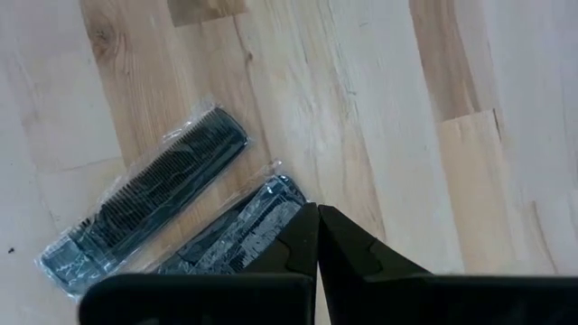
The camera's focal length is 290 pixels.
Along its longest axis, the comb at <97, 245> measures 13 centimeters.
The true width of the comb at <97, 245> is 3 centimeters.
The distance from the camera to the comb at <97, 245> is 16 centimeters.
